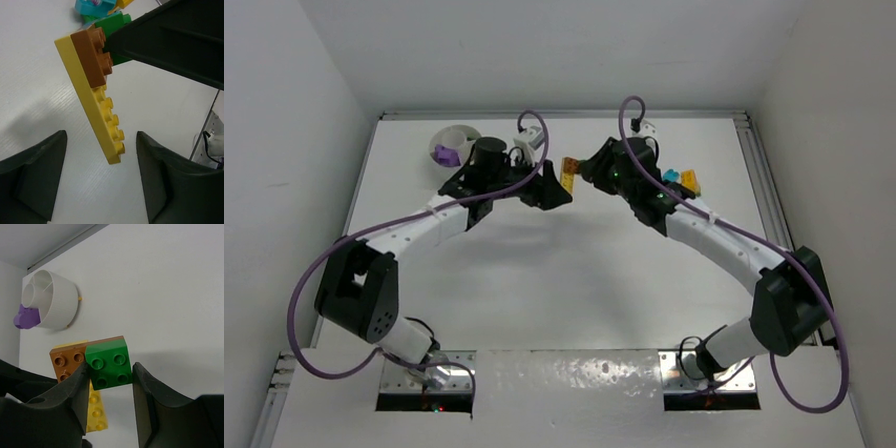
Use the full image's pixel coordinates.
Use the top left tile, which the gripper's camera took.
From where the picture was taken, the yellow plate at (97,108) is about 4.8 in away.
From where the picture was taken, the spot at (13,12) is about 12.6 in away.
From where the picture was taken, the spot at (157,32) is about 4.5 in away.
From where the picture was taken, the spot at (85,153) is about 13.1 in away.
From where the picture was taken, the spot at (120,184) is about 14.0 in away.
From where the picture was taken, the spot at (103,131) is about 5.0 in away.
